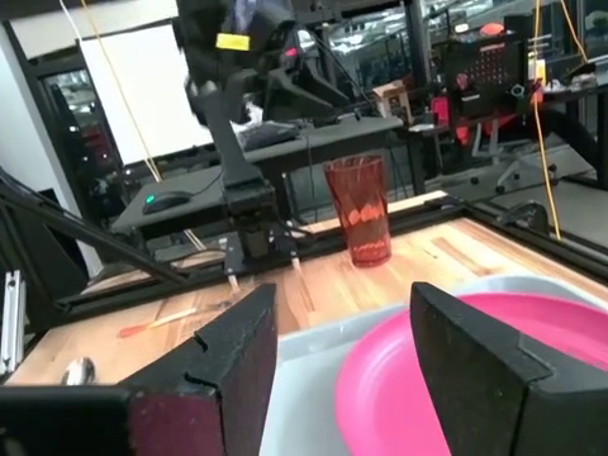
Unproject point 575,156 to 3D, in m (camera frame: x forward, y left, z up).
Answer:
(3.444, -2.306, 0.607)

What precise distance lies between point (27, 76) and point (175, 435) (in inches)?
144.96

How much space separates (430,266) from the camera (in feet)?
1.90

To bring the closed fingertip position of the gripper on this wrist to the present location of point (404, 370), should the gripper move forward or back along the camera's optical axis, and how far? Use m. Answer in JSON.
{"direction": "forward", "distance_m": 0.256}

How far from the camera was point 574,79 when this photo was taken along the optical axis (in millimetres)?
2526

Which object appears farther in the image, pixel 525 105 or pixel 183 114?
pixel 183 114

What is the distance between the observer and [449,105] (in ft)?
7.44

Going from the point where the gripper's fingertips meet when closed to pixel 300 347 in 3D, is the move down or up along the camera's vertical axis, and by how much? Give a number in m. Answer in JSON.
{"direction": "down", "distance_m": 0.111}

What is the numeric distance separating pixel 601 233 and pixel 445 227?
2191 mm

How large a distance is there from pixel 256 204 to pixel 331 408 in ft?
1.17

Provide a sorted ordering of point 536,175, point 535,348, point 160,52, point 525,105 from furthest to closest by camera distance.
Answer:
point 536,175, point 160,52, point 525,105, point 535,348

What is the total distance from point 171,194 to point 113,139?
2061mm

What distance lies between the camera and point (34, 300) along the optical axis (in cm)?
64.2

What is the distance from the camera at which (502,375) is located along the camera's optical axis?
6.5cm

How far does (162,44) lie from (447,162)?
2372mm

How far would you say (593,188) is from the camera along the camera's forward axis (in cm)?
302.4

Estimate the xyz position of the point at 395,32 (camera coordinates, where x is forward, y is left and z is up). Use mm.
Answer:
(3360, -754, 1603)

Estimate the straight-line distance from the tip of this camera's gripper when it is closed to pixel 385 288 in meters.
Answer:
0.45

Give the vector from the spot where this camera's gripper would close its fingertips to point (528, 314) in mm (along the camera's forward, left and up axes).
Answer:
(282, -204, -64)

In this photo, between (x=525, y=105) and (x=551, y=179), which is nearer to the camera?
(x=525, y=105)

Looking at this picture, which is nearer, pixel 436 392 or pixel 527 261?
pixel 436 392

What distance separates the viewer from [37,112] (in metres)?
2.98

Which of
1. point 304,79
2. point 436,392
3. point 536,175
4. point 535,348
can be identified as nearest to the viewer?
point 535,348

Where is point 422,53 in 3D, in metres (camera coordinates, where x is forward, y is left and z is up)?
(3.310, -0.958, 1.406)

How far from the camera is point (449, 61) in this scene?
2.11 m

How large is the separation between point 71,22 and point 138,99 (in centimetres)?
71.5

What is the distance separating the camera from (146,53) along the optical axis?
2663 mm
